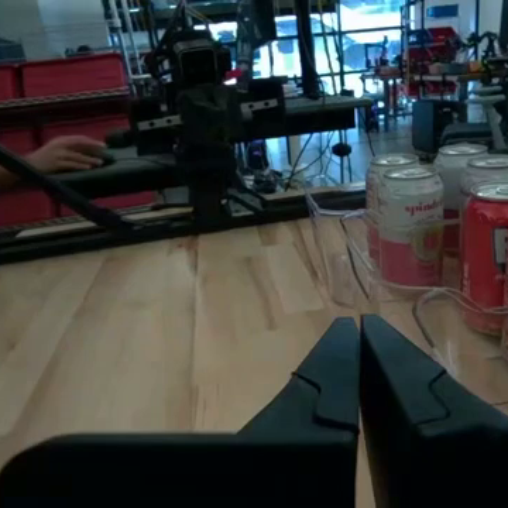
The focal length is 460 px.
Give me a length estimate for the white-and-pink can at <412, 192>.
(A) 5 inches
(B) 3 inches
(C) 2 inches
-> A
